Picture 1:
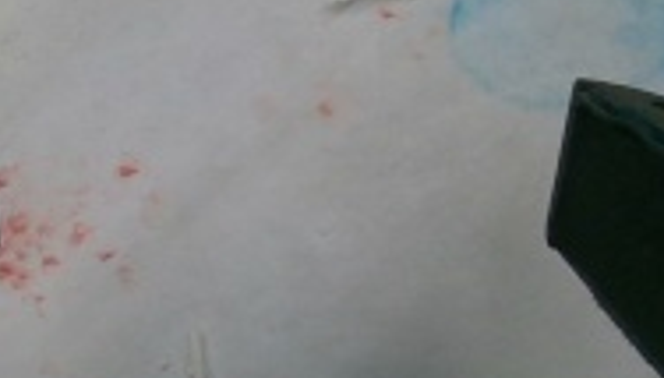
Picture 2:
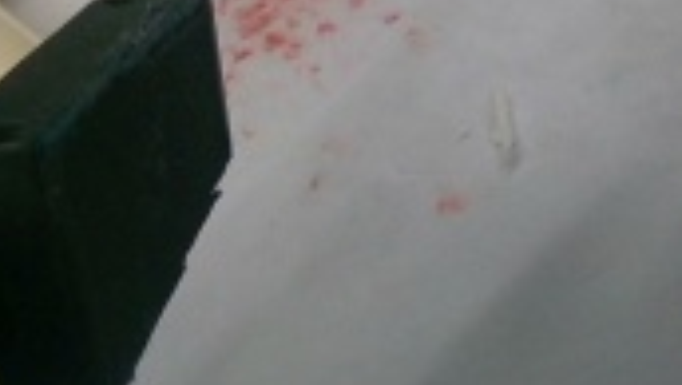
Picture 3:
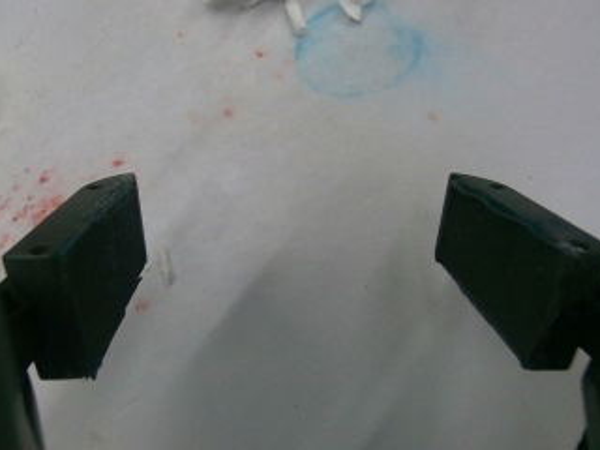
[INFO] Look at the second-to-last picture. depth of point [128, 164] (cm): 8.4
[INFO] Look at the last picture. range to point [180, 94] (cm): 15.7
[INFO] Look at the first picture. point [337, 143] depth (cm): 16.2
